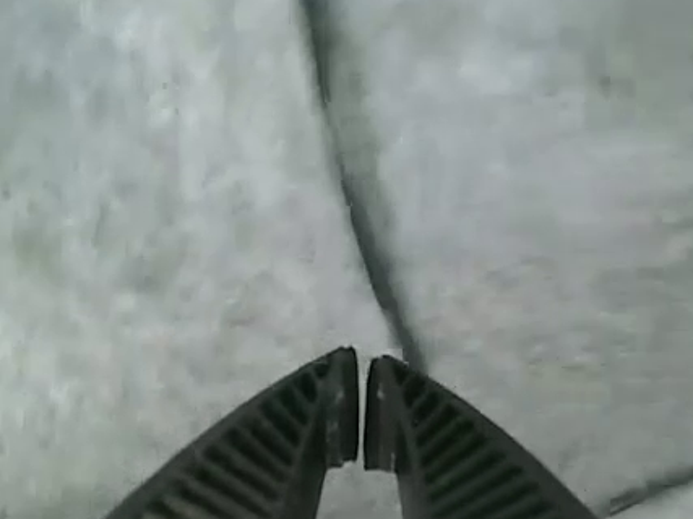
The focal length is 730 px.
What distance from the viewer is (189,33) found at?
0.19 meters

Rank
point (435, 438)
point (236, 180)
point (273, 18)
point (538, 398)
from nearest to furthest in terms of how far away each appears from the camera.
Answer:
1. point (435, 438)
2. point (273, 18)
3. point (236, 180)
4. point (538, 398)

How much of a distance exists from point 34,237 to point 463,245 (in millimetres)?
123

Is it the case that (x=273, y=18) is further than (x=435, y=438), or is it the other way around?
(x=273, y=18)

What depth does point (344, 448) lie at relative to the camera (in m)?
0.12

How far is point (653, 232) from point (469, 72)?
69 millimetres

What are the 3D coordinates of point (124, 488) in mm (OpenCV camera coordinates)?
(-76, 80, 264)

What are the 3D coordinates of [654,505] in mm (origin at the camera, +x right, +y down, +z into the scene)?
(105, 84, 242)

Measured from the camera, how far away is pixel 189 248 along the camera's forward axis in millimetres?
218

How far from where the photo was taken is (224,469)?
100 mm

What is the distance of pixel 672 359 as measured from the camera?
21.5cm

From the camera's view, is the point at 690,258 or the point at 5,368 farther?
the point at 5,368

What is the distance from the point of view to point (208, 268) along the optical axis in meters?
0.22

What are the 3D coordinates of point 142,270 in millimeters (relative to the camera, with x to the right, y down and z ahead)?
(-60, 3, 223)

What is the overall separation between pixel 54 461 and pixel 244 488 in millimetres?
191

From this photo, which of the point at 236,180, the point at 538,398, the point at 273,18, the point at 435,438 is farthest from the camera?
the point at 538,398

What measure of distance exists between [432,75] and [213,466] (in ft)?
0.40

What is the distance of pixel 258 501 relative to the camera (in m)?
0.09

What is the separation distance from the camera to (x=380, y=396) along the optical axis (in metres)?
0.12

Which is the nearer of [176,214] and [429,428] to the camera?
[429,428]

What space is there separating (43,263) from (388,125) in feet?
0.36

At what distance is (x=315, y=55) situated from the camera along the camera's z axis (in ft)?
0.62

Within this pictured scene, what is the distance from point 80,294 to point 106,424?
0.05 meters
